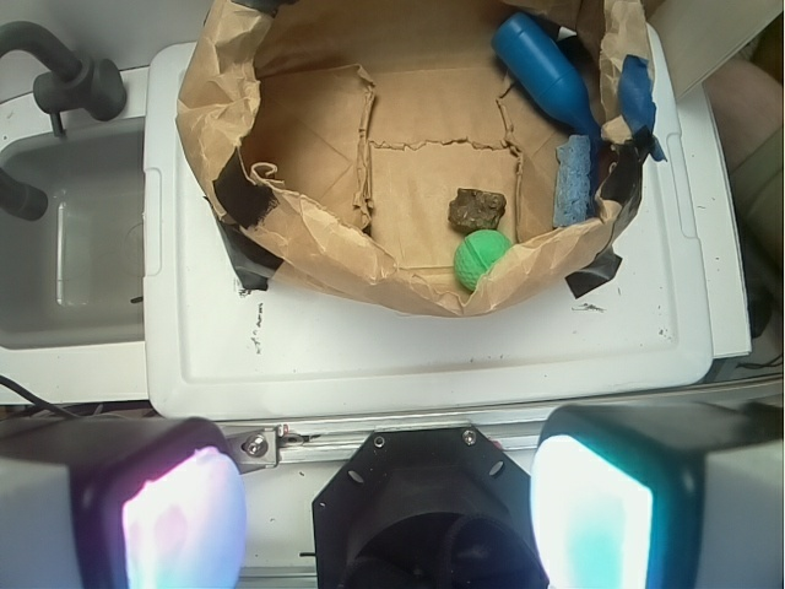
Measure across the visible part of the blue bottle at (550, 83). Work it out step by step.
Real span ≈ 3.2 cm
Edges: (533, 97), (572, 66)
Span in pixels = √((572 − 533)² + (97 − 66)²) = 50 px
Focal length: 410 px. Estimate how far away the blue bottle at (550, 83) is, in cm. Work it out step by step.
Depth = focal length × real span ÷ span in pixels = 410 × 3.2 ÷ 50 = 26.2 cm
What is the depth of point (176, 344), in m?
0.292
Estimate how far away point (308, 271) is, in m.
0.192
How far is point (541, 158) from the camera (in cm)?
29.2
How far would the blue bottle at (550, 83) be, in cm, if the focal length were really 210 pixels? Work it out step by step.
Depth = focal length × real span ÷ span in pixels = 210 × 3.2 ÷ 50 = 13.4 cm
